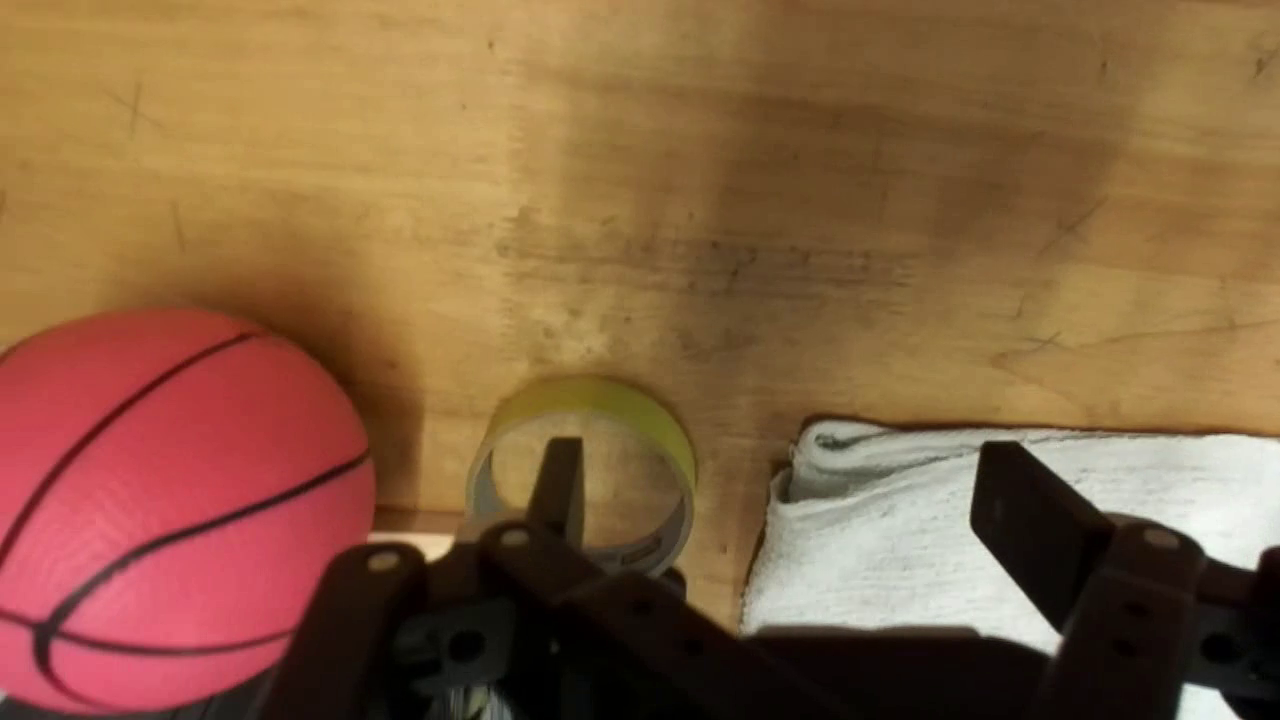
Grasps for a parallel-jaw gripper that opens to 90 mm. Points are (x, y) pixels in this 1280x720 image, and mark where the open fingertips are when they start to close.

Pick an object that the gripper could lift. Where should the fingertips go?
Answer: [[470, 434], [707, 490]]

